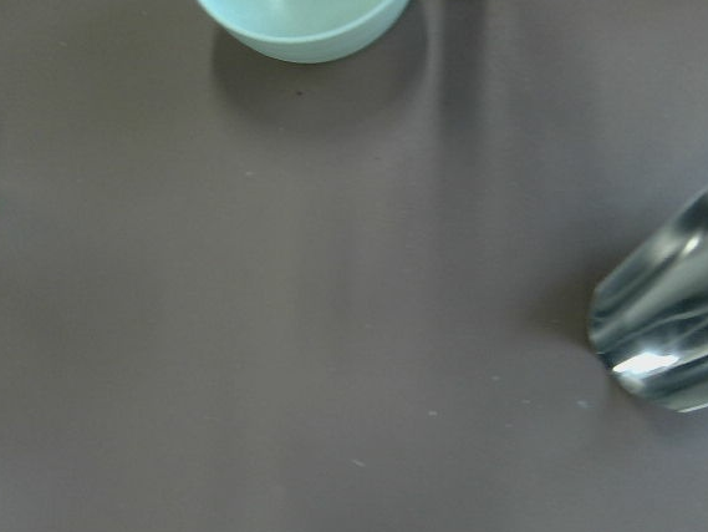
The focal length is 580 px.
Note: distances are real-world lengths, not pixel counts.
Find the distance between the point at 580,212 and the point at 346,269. 131 mm
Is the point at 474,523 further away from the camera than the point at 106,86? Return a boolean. false
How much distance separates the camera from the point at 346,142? 340 mm
